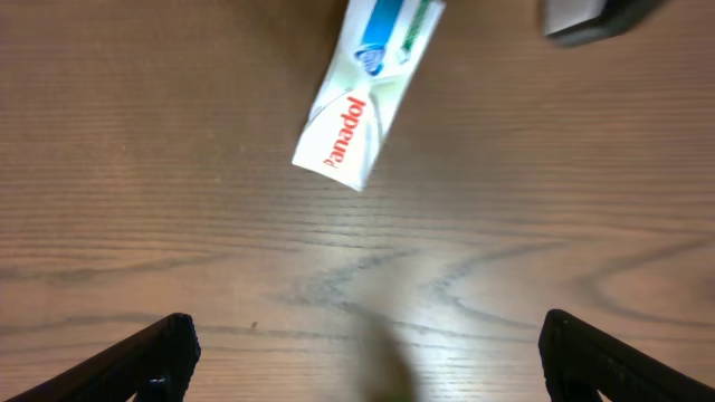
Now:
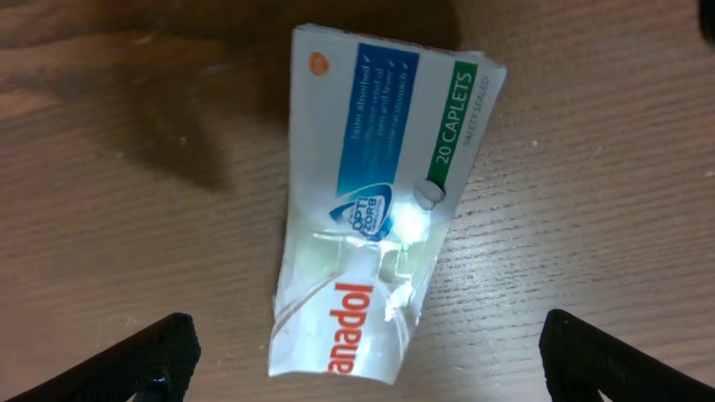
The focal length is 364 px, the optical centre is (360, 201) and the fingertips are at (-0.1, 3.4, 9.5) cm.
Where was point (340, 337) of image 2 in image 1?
[341, 134]
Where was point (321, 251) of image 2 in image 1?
[345, 74]
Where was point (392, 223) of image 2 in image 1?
[382, 67]
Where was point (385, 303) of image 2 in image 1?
[370, 116]
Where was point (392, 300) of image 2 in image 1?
[374, 116]
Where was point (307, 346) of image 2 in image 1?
[322, 137]
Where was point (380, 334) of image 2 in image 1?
[362, 139]
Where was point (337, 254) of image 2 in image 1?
[352, 78]
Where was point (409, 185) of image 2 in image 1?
[393, 48]
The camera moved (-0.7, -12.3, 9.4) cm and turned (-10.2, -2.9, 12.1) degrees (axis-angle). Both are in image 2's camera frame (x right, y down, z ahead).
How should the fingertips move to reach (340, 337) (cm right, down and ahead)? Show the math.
Match in image 1: (341, 134)
Lens distortion: small
With the camera's turn undone = (341, 134) rotated by (10.2, 2.9, -12.1) degrees = (338, 69)
Shift in y = 69 - 337 = -268 px
Pixels from centre = 69 - 201 = -132 px
Depth = (focal length × move down - pixels from centre × move ahead) / shift = (364 × (-12.3) - (-132) × 9.4) / (-268) = (-4477.2 - (-1240.8)) / (-268) = -3236.4 / (-268) = 12.1 cm
Right of the camera = (x - centre x) × depth / focal length = (340 - 360) × 12.1 / 364 = -0.7 cm
Down from the camera = (y - centre y) × depth / focal length = (337 - 201) × 12.1 / 364 = 4.5 cm
Offset = (right, down, depth) - fingertips = (-0.7, 4.5, 12.1) - (-0.1, 3.4, 9.5) = (-0.6, 1.1, 2.6) cm
If I closed now, would that point be between the fingertips? no
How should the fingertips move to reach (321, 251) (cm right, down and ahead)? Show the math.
Match in image 1: (345, 74)
Lens distortion: small
With the camera's turn undone = (345, 74) rotated by (10.2, 2.9, -12.1) degrees = (327, 1)
Shift in y = 1 - 251 = -250 px
Pixels from centre = 1 - 201 = -200 px
Depth = (focal length × move down - pixels from centre × move ahead) / shift = (364 × (-12.3) - (-200) × 9.4) / (-250) = (-4477.2 - (-1880)) / (-250) = -2597.2 / (-250) = 10.4 cm
Right of the camera = (x - centre x) × depth / focal length = (321 - 360) × 10.4 / 364 = -1.1 cm
Down from the camera = (y - centre y) × depth / focal length = (251 - 201) × 10.4 / 364 = 1.4 cm
Offset = (right, down, depth) - fingertips = (-1.1, 1.4, 10.4) - (-0.1, 3.4, 9.5) = (-1.0, -2.0, 0.9) cm
If I closed now, would that point be between the fingertips? no
